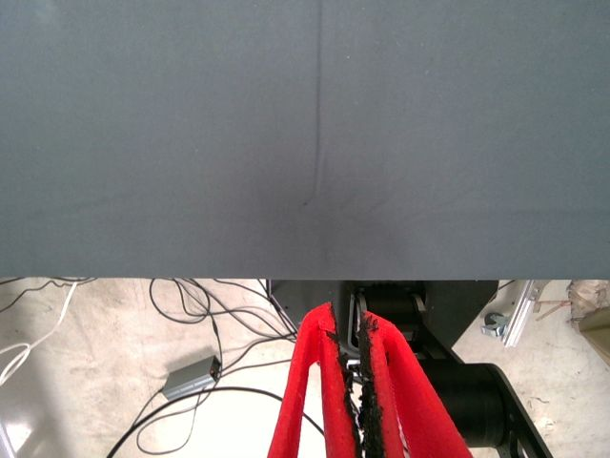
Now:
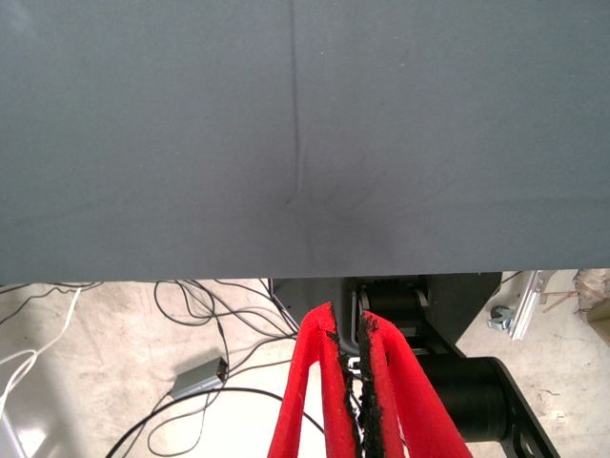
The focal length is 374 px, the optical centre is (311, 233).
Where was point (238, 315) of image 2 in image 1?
[233, 314]
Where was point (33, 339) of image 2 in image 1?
[25, 332]
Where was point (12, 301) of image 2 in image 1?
[5, 294]
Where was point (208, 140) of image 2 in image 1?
[229, 139]
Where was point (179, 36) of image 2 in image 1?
[206, 34]
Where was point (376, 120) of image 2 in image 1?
[397, 126]
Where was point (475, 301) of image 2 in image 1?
[471, 308]
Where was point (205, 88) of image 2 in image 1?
[229, 87]
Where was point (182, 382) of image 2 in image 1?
[174, 379]
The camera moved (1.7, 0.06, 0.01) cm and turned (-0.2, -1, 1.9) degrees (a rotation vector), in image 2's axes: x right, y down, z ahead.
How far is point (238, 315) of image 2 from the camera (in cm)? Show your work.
In image 1: (233, 314)
Lens distortion: small
Corrected for the turn = (233, 314) rotated by (0.2, 1, -1.9) degrees = (243, 315)
Disparity in x = 243 - 238 = 5 px, too small to triangulate
Estimated depth ~ 142.0 cm
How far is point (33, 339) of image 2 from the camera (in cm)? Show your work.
In image 1: (25, 332)
Lens distortion: small
Corrected for the turn = (25, 332) rotated by (0.2, 1, -1.9) degrees = (39, 339)
Disparity in x = 39 - 33 = 6 px, too small to triangulate
Estimated depth ~ 143.2 cm
